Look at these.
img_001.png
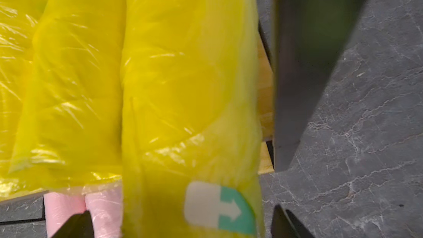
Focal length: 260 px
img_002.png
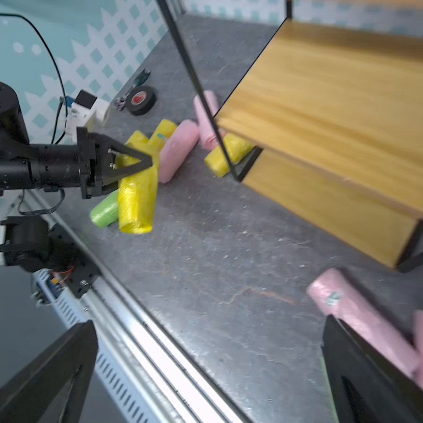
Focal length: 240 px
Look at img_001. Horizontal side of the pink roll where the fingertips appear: right
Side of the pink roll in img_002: right.
